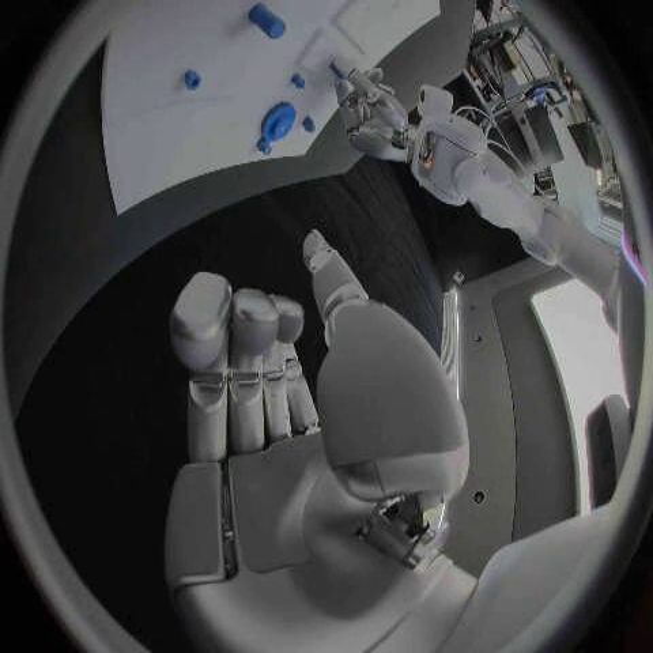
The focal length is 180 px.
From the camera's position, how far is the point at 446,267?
2475mm

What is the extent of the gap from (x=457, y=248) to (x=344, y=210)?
2222 mm

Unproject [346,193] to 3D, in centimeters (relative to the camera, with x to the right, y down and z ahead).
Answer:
(19.2, -81.6, 127.6)

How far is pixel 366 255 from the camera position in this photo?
1245 mm

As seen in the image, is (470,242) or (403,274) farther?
(470,242)

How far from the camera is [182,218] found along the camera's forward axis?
0.794ft

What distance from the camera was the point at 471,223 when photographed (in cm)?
201.7

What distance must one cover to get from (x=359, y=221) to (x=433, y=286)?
1.538 meters

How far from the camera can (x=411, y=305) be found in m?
1.570

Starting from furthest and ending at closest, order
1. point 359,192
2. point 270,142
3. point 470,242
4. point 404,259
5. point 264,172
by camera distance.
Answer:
point 470,242
point 404,259
point 359,192
point 264,172
point 270,142

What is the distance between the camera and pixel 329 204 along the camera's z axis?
1.100 metres

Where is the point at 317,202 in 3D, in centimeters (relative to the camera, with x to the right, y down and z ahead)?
(-2.2, -60.4, 102.7)

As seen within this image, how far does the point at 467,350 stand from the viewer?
1.631 m

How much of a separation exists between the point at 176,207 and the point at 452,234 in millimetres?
3189

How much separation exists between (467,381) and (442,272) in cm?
167.8

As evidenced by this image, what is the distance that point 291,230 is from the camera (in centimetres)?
86.1

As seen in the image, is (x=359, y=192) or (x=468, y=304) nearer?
(x=359, y=192)

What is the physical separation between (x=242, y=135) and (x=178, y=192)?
0.114m

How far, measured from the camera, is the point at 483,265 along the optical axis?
2.076m

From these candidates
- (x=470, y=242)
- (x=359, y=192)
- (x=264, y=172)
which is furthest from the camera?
(x=470, y=242)

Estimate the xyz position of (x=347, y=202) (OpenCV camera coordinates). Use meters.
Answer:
(0.197, -0.743, 1.254)

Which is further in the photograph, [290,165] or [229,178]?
[290,165]

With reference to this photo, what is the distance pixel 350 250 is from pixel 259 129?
38.37 inches
